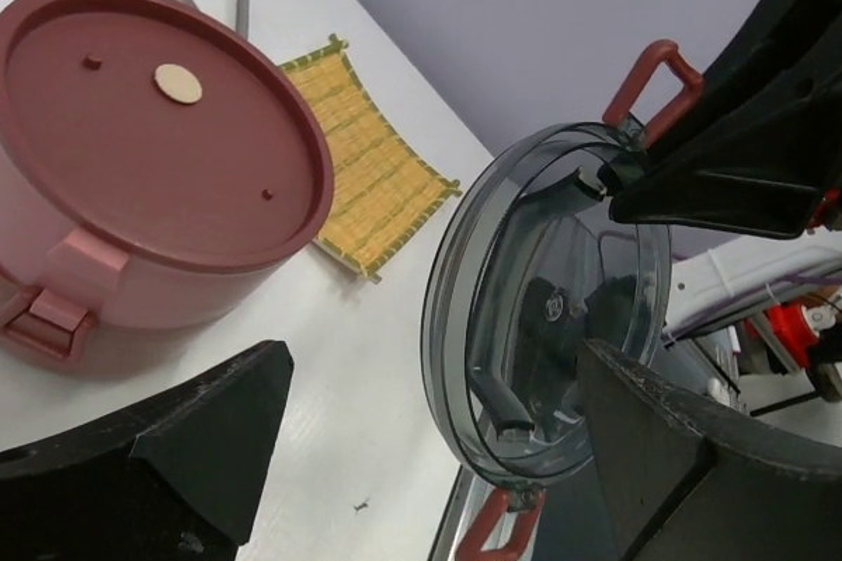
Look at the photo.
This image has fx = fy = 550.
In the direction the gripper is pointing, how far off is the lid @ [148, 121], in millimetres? approx. 121 millimetres
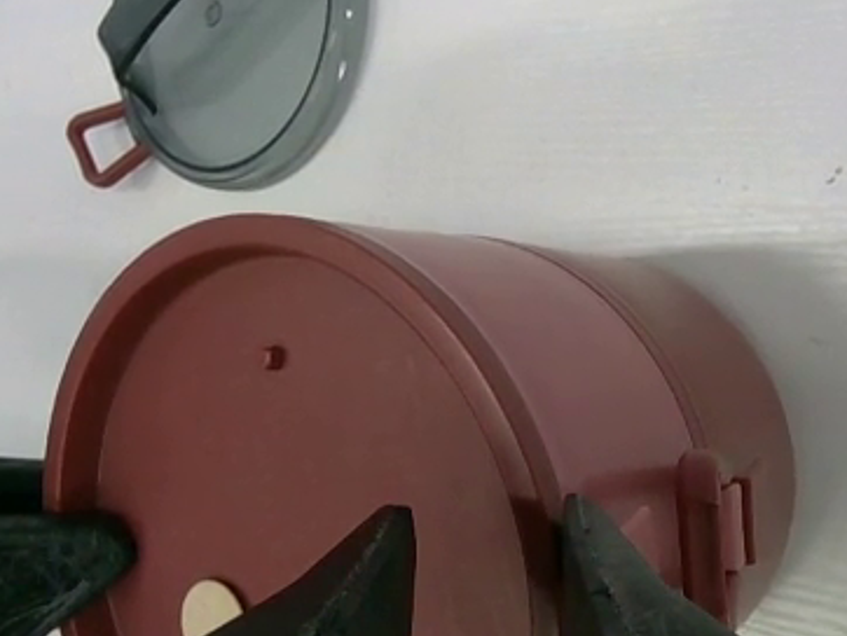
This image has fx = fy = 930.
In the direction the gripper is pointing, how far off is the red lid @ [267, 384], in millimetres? approx. 47 millimetres
